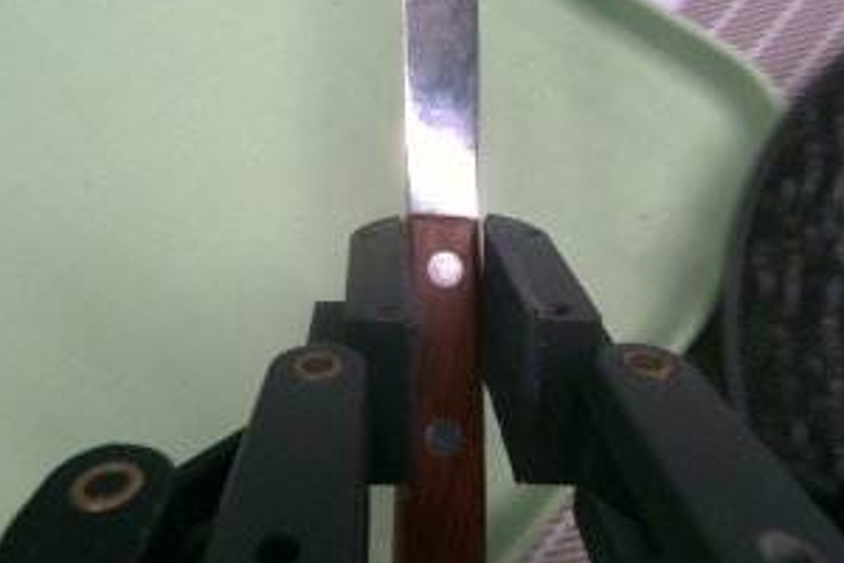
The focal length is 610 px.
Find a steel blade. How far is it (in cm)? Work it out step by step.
Pixel: (431, 12)
Endpoints: (405, 55), (476, 56)
Span in the image = sqrt((476 - 405)^2 + (56 - 55)^2) = 71 px
True span: about 1.1 cm
Depth = focal length * true span / span in the image = 610 * 1.1 / 71 = 9.5 cm
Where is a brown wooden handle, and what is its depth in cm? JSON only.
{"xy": [440, 499], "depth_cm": 8.9}
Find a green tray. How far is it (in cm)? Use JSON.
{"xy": [97, 71], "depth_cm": 19.4}
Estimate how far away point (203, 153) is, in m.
0.181
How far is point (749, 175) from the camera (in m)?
0.139
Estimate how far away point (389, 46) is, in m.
0.184
